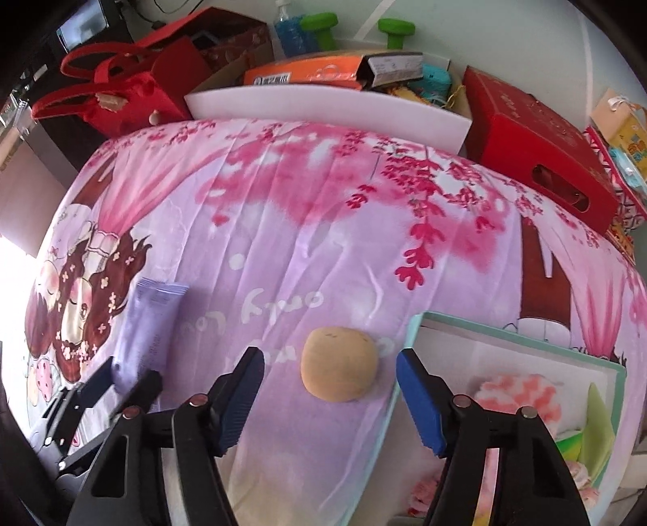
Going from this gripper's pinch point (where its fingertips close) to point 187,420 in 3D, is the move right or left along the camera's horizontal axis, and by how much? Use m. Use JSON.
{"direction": "left", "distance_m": 0.045}

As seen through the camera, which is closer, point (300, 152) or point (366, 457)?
point (366, 457)

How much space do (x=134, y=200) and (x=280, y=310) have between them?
23.6 centimetres

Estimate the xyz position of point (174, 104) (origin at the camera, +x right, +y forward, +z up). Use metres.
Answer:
(-0.231, 0.248, 0.274)

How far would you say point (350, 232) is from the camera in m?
0.194

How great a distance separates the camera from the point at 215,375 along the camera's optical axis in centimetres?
15.6

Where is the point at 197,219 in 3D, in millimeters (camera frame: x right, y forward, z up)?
(-120, 202, 60)

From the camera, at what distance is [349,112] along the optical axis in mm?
243

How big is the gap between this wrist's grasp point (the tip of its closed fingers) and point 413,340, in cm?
4.8

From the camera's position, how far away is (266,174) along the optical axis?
0.712ft

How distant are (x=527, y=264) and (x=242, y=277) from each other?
0.256 m

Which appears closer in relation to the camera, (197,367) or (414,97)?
(197,367)

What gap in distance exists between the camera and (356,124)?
25.5cm

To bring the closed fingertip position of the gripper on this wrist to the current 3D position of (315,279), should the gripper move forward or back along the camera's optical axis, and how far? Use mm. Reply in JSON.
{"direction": "forward", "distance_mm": 52}

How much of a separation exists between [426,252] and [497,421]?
144 mm

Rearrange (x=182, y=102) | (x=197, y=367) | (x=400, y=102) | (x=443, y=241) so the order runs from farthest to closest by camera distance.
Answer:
1. (x=182, y=102)
2. (x=400, y=102)
3. (x=443, y=241)
4. (x=197, y=367)

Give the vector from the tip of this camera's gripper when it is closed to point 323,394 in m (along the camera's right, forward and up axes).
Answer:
(-0.004, 0.003, -0.025)

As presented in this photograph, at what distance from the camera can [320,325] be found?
169mm

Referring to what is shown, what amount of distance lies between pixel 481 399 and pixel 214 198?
0.264 metres

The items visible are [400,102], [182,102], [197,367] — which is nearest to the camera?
[197,367]

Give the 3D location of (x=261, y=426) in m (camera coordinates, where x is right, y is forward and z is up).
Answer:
(-0.045, 0.144, -0.095)

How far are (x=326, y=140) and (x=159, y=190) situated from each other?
19.7 centimetres

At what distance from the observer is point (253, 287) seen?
180mm

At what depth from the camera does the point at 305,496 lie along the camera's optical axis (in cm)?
12.5

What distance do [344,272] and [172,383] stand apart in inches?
6.23

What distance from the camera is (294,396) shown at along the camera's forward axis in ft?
0.500

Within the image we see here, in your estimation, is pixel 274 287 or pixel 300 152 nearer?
pixel 274 287
